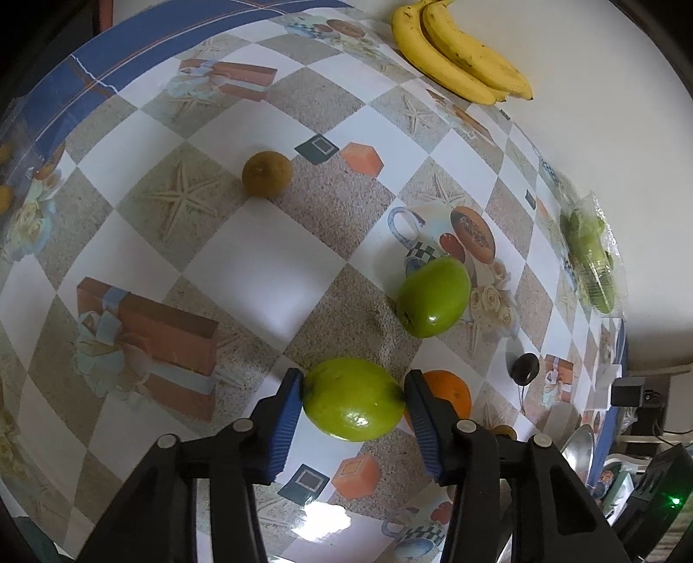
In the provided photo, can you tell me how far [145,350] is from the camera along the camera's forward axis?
103 mm

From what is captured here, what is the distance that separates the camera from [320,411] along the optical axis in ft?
0.335

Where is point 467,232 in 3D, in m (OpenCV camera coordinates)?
(0.091, -0.057, 0.190)

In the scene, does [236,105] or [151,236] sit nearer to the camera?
[151,236]

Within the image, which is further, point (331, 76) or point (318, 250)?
point (331, 76)

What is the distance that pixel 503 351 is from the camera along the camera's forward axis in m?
0.190

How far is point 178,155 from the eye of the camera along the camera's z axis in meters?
0.119

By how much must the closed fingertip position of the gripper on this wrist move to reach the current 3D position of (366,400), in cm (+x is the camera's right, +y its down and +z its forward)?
(0.6, 0.4, -2.6)

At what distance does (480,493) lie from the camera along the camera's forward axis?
4.5 cm

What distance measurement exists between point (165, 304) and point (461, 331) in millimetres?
184

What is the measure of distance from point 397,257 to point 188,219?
0.414ft

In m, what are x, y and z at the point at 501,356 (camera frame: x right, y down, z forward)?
(0.122, 0.042, 0.189)

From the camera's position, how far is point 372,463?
139mm

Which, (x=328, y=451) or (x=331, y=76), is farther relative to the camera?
(x=331, y=76)

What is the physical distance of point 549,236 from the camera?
0.814ft

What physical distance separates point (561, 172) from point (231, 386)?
0.522 m

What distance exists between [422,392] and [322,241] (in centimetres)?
9.6

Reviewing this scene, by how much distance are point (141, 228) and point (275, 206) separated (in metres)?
0.080

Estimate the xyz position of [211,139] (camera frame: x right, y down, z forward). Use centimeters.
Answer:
(-8.8, -10.5, 12.7)

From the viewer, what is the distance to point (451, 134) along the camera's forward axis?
0.671 ft

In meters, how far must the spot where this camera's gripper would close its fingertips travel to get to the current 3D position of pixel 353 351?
0.017

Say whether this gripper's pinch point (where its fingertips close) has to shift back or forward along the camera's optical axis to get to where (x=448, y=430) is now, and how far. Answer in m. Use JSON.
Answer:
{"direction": "back", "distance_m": 0.058}

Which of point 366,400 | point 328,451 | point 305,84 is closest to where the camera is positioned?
point 366,400

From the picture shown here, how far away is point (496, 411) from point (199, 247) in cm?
23.7

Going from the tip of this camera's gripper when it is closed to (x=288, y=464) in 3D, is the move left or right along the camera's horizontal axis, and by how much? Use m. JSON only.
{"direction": "left", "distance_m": 0.033}

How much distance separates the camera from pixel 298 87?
153 millimetres

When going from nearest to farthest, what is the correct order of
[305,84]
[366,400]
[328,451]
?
[366,400] < [328,451] < [305,84]
